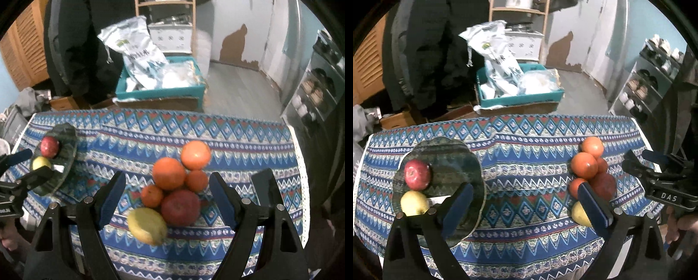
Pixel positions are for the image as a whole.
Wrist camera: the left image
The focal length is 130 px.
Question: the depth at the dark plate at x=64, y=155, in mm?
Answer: 328 millimeters

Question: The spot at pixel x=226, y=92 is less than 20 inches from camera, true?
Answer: no

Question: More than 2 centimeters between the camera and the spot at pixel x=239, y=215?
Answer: yes

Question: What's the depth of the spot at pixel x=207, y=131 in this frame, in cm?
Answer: 32.8 centimeters

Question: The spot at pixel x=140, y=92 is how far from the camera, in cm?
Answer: 47.6 centimeters

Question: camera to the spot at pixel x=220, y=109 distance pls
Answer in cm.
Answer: 89.6 centimeters

